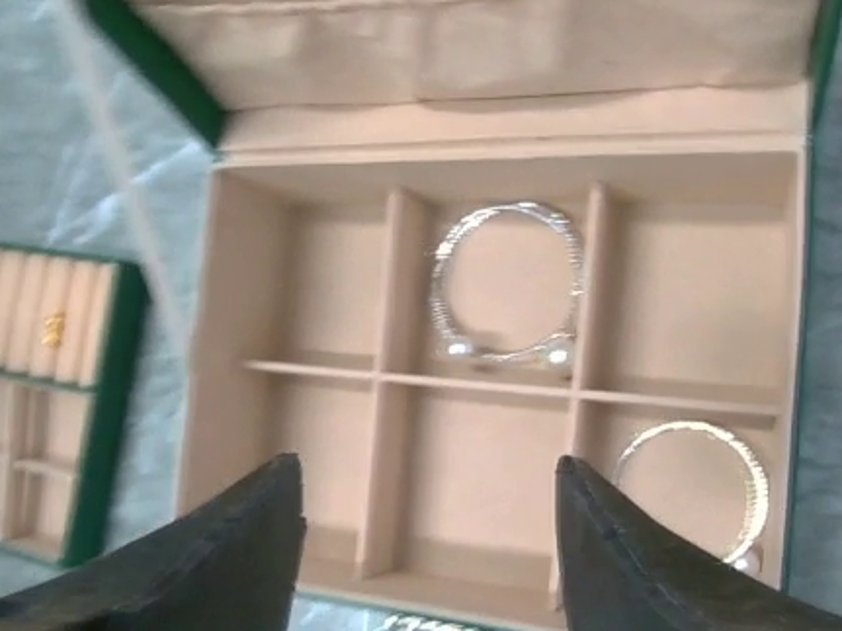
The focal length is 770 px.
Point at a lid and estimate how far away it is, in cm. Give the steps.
Location: (247, 12)
Edge pixels: (102, 29), (835, 29)
Size in pixels = 835 - 102 = 733 px
Real size ≈ 23.3 cm
Distance from the camera = focal length * real size / size in pixels = 770 * 23.3 / 733 = 24.5 cm
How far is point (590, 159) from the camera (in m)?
0.27
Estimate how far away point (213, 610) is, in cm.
9.7
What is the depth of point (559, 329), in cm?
31.6
